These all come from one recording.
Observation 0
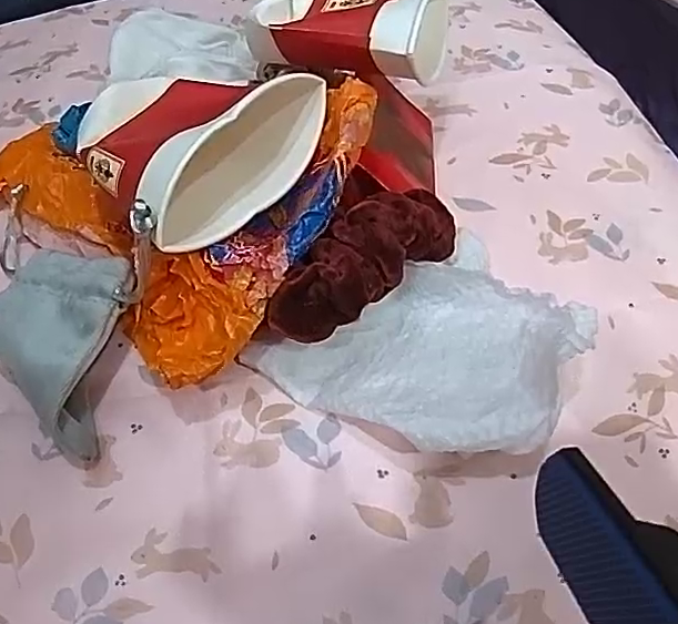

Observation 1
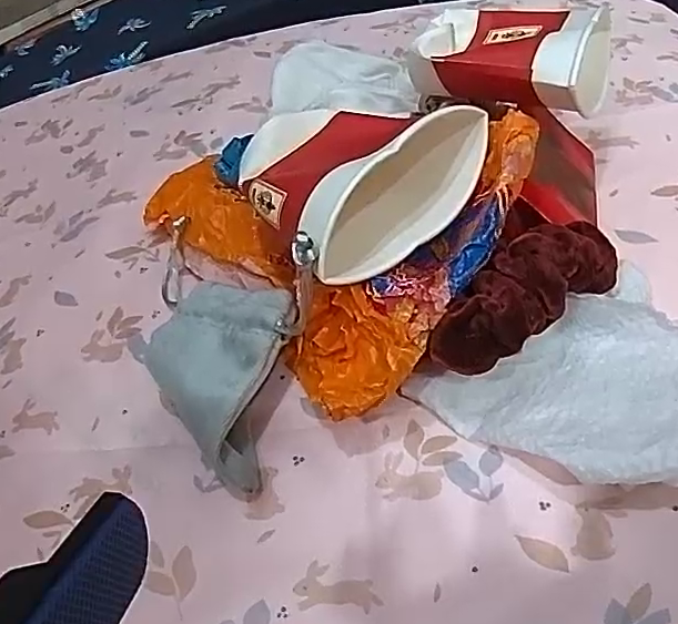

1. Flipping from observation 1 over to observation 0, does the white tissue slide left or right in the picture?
left
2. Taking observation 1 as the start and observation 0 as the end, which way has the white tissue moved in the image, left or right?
left
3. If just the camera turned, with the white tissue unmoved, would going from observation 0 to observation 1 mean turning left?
yes
